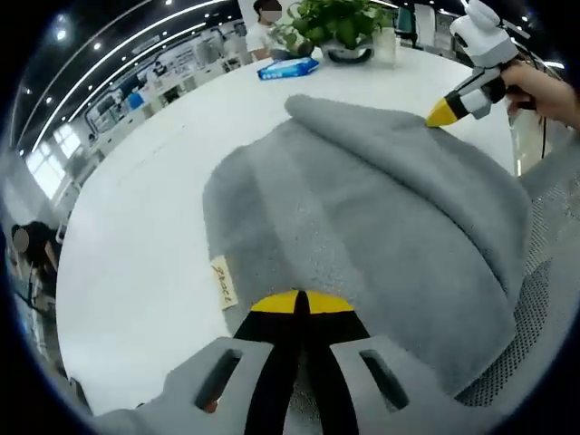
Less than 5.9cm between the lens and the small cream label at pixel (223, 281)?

no

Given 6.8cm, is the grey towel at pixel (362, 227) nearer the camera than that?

no

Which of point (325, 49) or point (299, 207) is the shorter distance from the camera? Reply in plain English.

Should be point (299, 207).

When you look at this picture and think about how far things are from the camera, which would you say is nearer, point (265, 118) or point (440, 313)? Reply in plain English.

The closer one is point (440, 313).

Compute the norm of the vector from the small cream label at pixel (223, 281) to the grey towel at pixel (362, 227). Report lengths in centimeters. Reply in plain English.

My estimate is 11cm.

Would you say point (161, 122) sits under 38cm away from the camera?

no

